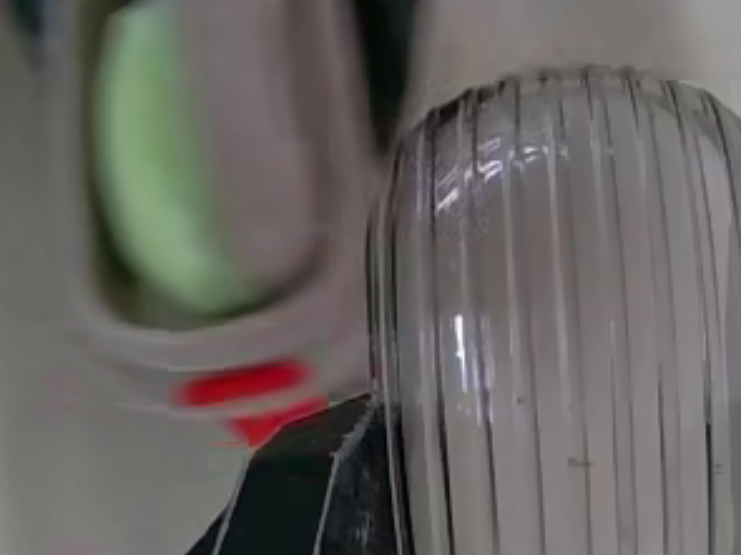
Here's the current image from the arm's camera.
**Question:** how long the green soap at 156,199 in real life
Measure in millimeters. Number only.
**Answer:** 47

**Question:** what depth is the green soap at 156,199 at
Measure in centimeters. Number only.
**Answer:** 14.3

